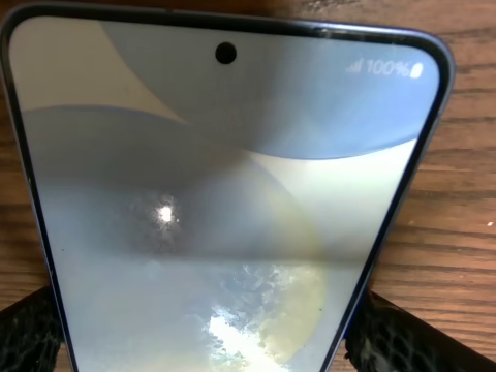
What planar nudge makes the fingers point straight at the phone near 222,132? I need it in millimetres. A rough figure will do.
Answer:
3 mm right; 54 mm up
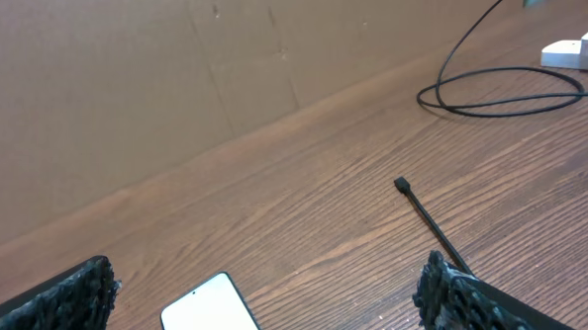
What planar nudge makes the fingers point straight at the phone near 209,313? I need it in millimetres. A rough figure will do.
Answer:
58 mm left; 182 mm down
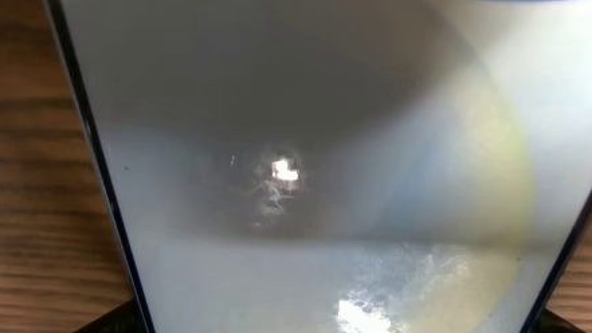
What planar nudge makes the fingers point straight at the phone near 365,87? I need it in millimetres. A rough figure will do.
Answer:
5 mm right; 55 mm up
